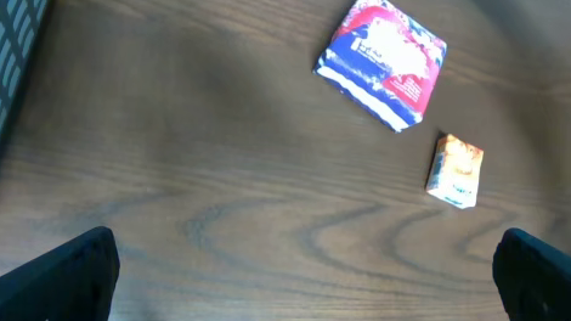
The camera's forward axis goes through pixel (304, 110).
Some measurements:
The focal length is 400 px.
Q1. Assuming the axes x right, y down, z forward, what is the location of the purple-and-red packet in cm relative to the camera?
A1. (9.1, -6.3, 46.4)

